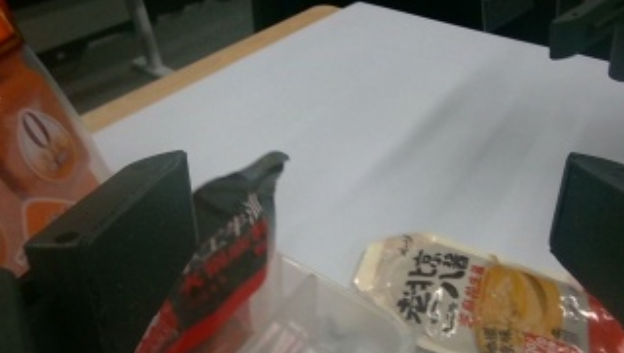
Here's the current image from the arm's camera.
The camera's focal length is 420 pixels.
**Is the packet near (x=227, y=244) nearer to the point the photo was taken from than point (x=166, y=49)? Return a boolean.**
true

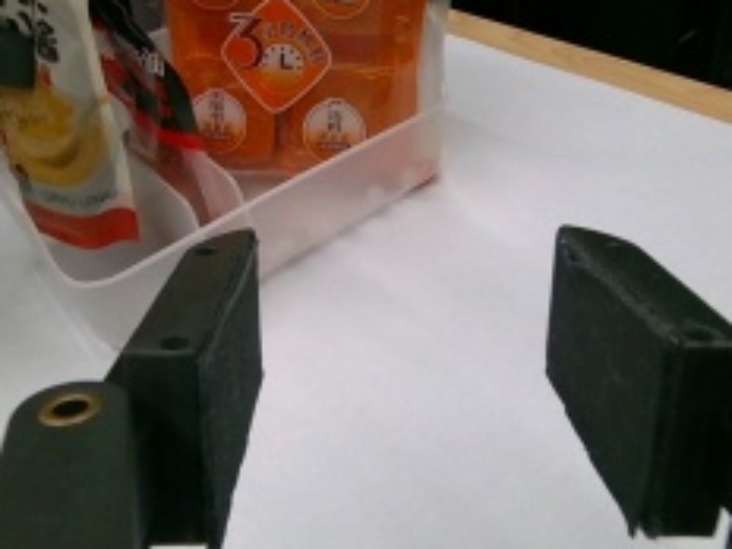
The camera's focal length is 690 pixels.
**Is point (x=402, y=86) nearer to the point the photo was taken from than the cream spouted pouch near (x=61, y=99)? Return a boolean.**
false

